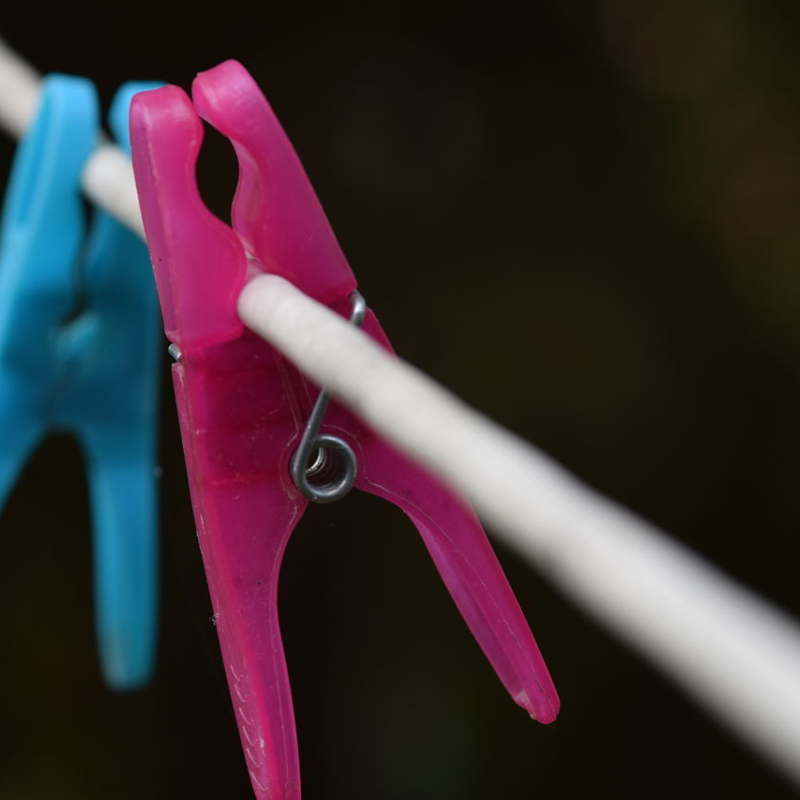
1. Distance of the clothespin at (279, 403) from the lens?
[a] 0.082 meters
[b] 0.041 meters
[c] 0.166 meters
c
2. I'm curious how long the clothespin at (279, 403) is.
[a] 0.146 meters
[b] 0.215 meters
[c] 0.068 meters
[d] 0.100 meters
c
